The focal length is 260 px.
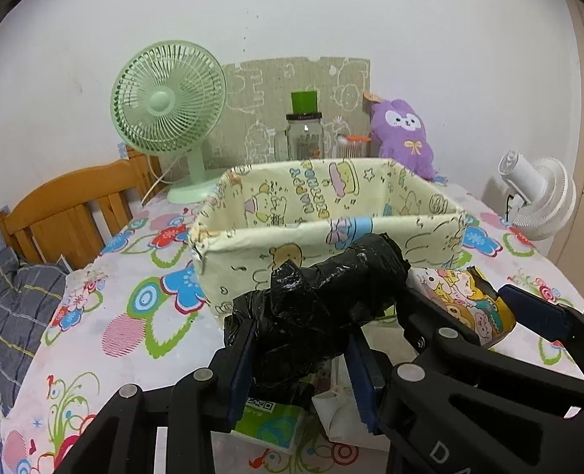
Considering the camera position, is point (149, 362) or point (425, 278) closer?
point (425, 278)

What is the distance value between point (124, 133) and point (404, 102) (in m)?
0.624

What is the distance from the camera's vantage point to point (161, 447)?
111mm

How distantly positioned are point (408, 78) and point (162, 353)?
0.741 m

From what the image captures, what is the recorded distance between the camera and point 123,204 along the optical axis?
0.619 metres

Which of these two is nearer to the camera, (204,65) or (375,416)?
(375,416)

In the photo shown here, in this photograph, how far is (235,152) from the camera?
2.012 ft

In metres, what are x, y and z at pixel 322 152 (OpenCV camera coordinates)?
(0.060, -0.171, 0.494)

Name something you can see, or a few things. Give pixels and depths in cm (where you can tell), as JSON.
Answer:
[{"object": "fabric bin", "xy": [329, 220]}, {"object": "green packet", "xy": [268, 424], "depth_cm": 11.3}, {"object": "black bag roll", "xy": [329, 291], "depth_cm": 10.0}]

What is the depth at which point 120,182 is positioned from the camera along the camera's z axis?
57.6cm

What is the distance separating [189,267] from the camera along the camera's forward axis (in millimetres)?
286

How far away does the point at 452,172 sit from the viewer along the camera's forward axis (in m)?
0.657

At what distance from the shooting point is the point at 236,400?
2.59 inches

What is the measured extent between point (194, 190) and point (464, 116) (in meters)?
0.747

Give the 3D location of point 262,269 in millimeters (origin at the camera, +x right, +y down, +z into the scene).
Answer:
(-18, 20, 157)

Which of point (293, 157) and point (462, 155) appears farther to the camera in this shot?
point (462, 155)

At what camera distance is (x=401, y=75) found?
0.521 meters

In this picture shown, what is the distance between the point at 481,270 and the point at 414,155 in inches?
13.04
